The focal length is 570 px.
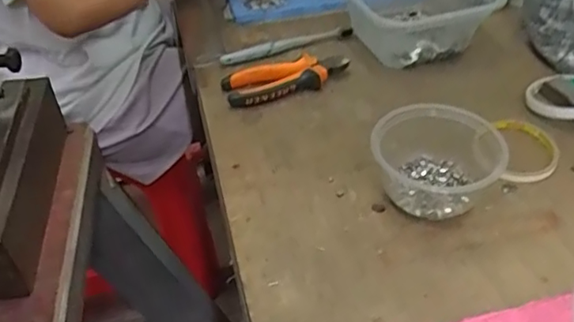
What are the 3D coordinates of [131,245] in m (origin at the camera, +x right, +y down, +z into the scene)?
(-0.225, 0.123, 0.828)

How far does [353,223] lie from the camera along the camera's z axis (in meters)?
0.521

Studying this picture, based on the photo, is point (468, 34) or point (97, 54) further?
point (97, 54)

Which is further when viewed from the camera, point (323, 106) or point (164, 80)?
point (164, 80)

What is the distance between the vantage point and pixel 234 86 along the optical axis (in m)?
0.663

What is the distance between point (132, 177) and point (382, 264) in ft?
2.132

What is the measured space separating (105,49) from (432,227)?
0.599m

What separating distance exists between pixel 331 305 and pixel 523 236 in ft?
0.609

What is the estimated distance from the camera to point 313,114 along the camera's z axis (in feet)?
2.064

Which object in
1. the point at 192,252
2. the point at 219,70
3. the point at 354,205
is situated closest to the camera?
the point at 354,205

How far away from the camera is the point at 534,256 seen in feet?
1.589

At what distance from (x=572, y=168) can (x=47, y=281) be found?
0.512 metres

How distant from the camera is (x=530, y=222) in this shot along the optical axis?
51.6 centimetres

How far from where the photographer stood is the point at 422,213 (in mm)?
513

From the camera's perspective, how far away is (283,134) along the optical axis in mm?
604

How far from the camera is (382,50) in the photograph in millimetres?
699

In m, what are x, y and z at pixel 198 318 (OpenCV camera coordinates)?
(-0.154, 0.273, 0.989)

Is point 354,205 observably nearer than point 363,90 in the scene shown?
Yes

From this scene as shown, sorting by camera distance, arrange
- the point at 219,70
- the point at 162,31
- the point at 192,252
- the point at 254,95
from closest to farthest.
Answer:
the point at 254,95 → the point at 219,70 → the point at 162,31 → the point at 192,252

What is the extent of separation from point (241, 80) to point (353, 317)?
321 mm

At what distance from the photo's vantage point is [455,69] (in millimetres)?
690

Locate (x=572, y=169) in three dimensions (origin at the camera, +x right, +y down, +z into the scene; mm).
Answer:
(281, 8, 564)

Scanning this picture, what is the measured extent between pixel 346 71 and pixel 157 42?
1.302 ft
